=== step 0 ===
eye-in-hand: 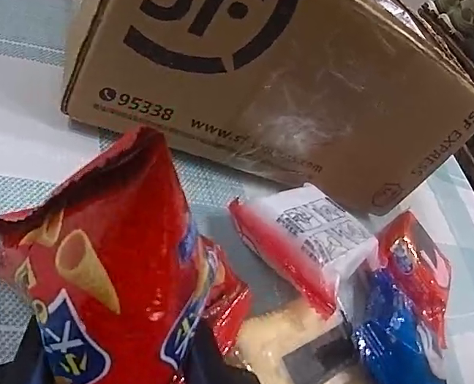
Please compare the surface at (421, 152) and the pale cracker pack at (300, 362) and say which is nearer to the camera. The pale cracker pack at (300, 362)
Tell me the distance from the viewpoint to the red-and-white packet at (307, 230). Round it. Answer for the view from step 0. 0.20 metres
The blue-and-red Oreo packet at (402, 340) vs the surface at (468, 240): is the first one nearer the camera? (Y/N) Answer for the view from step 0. Y
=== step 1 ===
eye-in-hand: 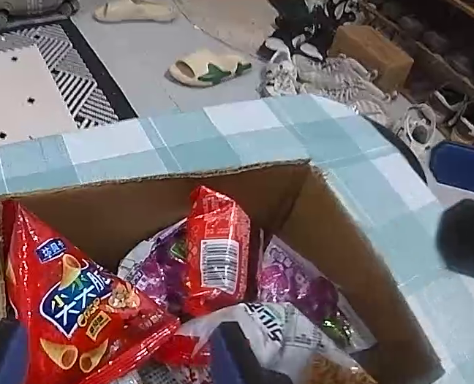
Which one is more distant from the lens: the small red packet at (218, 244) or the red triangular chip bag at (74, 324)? The small red packet
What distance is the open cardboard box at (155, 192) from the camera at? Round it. 0.26 metres
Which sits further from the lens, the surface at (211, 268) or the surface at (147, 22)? The surface at (147, 22)
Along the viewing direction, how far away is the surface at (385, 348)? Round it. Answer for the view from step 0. 0.19 metres
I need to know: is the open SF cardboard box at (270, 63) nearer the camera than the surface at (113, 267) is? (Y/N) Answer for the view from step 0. N
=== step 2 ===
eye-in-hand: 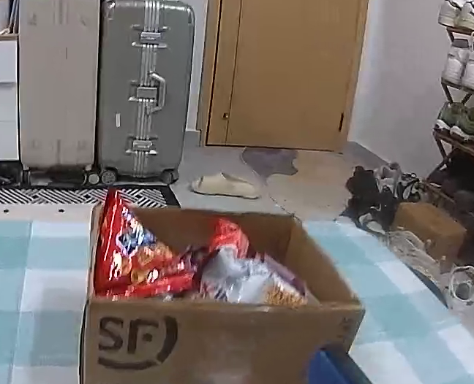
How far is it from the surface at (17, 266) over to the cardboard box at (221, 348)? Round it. 0.30 metres
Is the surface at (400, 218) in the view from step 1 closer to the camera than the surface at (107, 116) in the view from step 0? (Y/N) N
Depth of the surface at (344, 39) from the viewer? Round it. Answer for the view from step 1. 1.51 metres
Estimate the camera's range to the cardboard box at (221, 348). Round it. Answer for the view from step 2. 0.34 metres
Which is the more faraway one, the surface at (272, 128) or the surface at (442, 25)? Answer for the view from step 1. The surface at (442, 25)
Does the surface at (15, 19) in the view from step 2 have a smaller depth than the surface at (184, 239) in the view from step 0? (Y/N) N
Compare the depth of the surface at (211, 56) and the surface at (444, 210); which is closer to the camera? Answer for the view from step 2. The surface at (444, 210)
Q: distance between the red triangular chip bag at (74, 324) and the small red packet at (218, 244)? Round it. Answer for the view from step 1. 0.10 metres
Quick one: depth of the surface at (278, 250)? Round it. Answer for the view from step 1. 0.30 metres
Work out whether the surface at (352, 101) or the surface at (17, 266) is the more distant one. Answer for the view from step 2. The surface at (352, 101)
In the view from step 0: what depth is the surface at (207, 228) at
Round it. 0.20 metres
